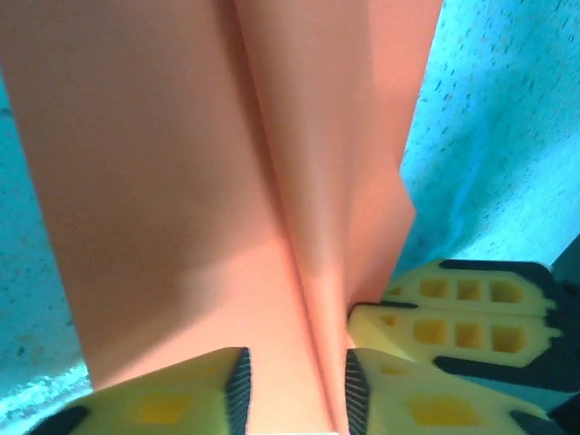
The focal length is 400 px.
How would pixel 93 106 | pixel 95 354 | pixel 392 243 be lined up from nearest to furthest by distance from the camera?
1. pixel 93 106
2. pixel 95 354
3. pixel 392 243

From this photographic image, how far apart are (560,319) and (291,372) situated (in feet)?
0.301

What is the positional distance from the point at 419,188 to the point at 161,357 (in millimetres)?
105

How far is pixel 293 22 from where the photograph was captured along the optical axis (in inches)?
2.96

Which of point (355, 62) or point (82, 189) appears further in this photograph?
point (355, 62)

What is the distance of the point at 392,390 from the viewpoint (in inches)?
2.66

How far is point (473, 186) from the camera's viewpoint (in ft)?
0.592

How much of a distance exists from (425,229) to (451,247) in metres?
0.039

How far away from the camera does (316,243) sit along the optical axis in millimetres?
107

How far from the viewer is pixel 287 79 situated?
0.080 metres

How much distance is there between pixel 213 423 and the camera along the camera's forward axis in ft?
0.193

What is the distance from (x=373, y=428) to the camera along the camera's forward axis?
0.063 metres

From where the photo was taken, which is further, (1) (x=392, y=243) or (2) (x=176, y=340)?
(1) (x=392, y=243)

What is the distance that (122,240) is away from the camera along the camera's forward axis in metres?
0.078

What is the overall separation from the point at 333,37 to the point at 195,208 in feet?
0.157

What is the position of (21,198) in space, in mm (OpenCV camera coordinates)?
(-43, -3, 63)

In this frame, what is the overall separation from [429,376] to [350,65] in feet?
0.230

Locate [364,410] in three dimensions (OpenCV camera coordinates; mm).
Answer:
(13, 35, 70)

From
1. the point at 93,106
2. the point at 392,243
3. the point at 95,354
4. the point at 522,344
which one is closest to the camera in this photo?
the point at 93,106

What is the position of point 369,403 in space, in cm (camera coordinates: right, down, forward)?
(1.4, 3.1, 6.6)

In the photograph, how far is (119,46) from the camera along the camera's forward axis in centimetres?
6.3

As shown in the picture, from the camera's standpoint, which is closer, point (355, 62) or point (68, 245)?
point (68, 245)

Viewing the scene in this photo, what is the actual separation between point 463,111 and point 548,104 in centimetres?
8.9
